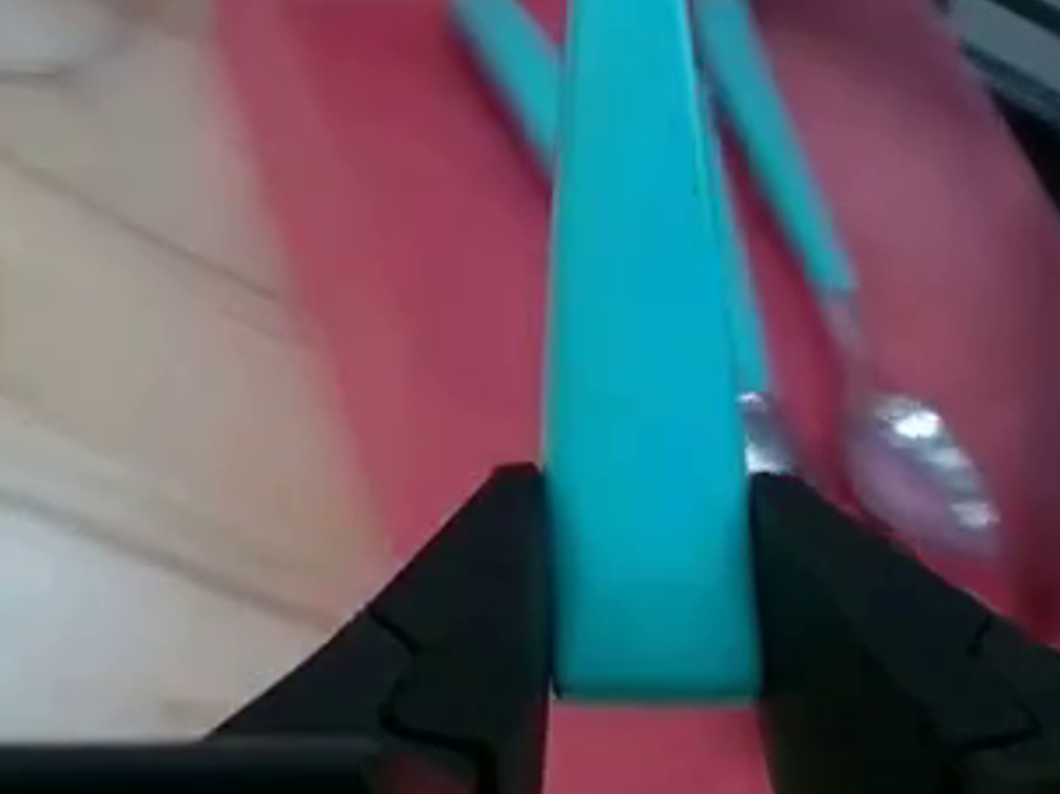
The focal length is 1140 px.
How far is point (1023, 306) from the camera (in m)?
0.319
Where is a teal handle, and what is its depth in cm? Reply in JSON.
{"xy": [645, 414], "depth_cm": 10.2}
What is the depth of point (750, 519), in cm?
9.7
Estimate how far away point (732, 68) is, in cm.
35.9
